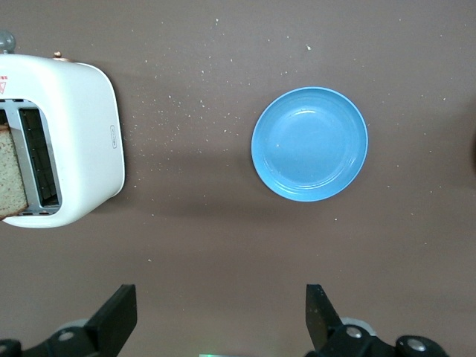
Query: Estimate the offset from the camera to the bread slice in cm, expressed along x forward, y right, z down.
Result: [36.0, -28.6, 2.8]
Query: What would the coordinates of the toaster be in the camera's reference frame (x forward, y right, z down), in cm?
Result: [34.5, -22.0, -9.0]
